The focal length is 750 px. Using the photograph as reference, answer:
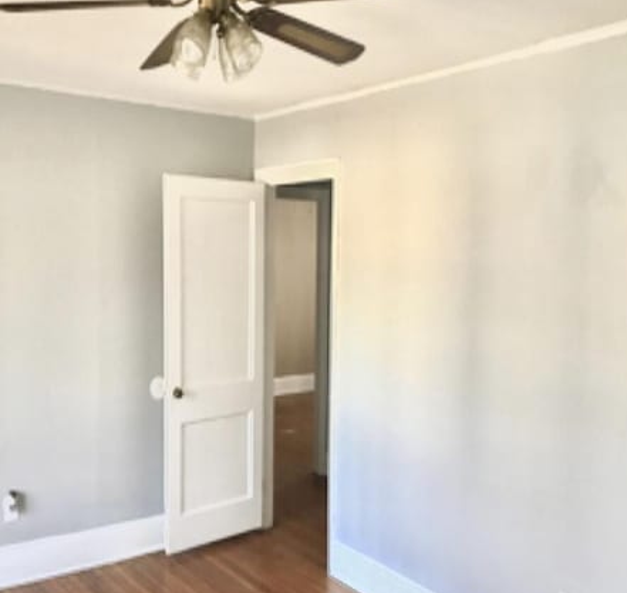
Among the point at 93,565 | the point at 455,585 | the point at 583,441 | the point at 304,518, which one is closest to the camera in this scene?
the point at 583,441

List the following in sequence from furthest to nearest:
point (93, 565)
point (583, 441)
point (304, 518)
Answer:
point (304, 518), point (93, 565), point (583, 441)

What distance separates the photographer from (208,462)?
4182mm

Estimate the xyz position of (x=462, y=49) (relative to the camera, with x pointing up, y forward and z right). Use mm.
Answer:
(940, 2956, 567)

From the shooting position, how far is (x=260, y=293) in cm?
439

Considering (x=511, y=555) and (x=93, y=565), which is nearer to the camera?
(x=511, y=555)

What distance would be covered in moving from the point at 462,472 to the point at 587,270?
1.02 meters

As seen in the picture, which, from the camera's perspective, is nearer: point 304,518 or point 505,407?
point 505,407

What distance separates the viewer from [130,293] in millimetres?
4029

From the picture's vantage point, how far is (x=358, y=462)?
12.2 feet

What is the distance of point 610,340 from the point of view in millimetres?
2632

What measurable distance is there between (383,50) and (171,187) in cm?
144

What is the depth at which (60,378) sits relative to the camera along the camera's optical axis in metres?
3.78

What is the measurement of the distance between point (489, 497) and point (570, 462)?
43cm

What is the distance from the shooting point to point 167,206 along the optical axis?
3.91 m

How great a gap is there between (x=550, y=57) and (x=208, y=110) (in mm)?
2019

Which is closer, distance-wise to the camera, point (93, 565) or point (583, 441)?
point (583, 441)

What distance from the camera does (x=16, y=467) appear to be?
3.65 m

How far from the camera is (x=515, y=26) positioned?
2.66 meters

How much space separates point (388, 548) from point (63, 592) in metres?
1.63

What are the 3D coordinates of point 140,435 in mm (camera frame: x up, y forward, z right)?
(-776, 4093, -967)

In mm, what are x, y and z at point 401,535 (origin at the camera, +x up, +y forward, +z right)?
(-1125, 3477, 415)

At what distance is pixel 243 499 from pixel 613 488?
233 cm
